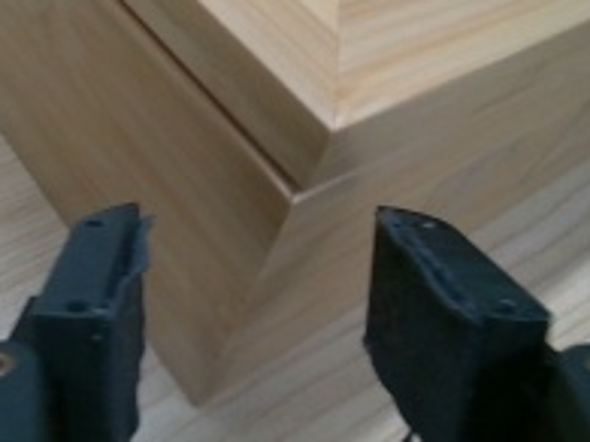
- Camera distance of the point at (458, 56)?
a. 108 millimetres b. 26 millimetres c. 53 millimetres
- a
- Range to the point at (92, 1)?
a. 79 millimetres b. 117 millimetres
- b
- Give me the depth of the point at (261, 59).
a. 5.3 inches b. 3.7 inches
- b
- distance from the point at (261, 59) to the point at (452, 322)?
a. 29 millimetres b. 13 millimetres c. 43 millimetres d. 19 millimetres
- c
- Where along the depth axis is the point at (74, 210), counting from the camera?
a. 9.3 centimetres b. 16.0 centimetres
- b
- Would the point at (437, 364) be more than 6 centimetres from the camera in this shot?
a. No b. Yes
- b
